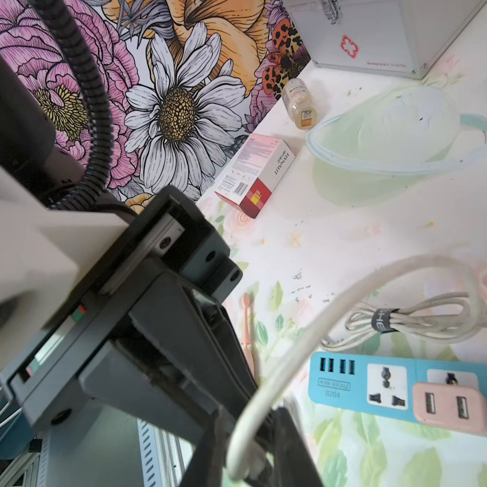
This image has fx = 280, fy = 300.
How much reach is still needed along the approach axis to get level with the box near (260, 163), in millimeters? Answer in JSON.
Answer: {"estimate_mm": 449}
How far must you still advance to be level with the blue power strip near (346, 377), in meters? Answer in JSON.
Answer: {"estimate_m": 0.143}
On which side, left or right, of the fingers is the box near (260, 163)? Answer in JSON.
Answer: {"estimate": "right"}
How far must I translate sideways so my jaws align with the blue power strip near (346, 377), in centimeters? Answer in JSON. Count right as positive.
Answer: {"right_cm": 9.7}
